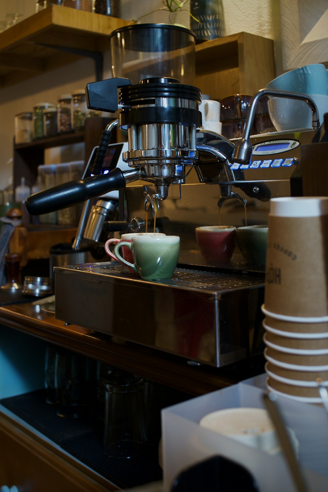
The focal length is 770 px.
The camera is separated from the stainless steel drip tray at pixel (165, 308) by 121.3 centimeters.
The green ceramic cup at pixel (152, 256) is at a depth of 126.1 centimeters.
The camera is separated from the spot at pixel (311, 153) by 110.7 centimeters.
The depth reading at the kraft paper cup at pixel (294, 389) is 99.0 centimeters.
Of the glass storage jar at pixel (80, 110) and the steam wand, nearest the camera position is the steam wand.
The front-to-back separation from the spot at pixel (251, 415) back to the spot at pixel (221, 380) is 24.5 centimeters.
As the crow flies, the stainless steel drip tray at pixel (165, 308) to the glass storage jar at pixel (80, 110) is 150.6 centimeters.
